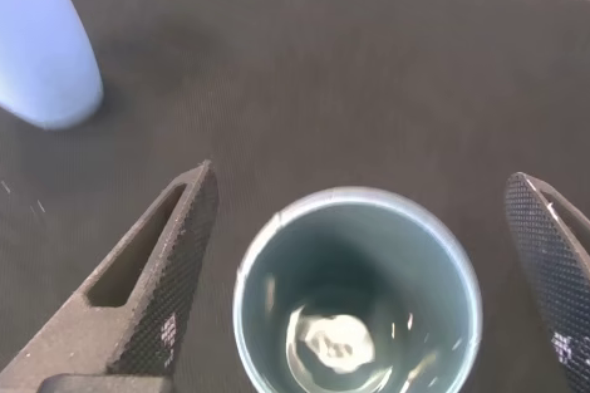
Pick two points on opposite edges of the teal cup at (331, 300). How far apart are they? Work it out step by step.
True size: about 7.1 cm
Edges: (235, 299), (480, 304)
Size in the image = sqrt((480 - 235)^2 + (304 - 299)^2) = 245 px
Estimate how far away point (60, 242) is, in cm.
22.5
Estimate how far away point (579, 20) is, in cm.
33.0
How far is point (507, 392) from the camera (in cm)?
20.3
